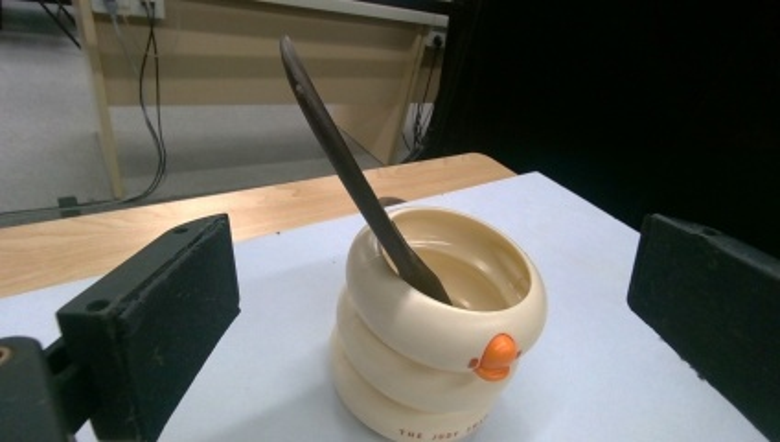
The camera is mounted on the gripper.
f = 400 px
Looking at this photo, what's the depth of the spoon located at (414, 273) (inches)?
6.7 in
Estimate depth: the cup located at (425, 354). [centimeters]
16.9 cm
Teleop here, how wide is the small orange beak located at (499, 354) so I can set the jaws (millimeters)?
20 mm
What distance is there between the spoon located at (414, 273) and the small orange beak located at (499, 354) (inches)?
1.9 in
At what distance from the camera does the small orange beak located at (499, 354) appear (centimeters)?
16.3 cm
